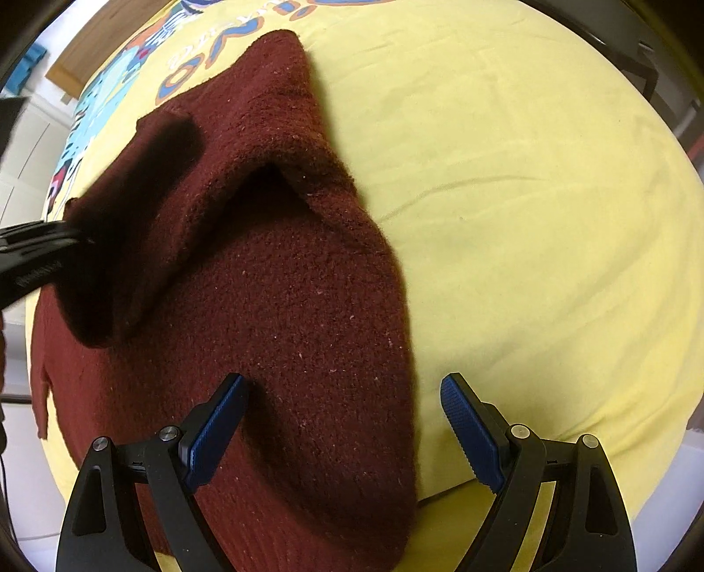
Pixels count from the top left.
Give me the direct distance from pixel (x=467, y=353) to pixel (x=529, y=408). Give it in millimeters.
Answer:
around 42 mm
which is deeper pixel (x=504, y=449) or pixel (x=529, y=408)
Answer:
pixel (x=529, y=408)
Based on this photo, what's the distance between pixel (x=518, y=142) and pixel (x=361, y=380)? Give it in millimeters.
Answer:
around 157 mm
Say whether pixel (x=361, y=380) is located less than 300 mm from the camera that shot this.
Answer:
yes
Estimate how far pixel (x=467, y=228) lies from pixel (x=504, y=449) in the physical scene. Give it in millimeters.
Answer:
around 95 mm
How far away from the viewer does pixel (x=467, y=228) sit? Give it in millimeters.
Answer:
around 116 mm
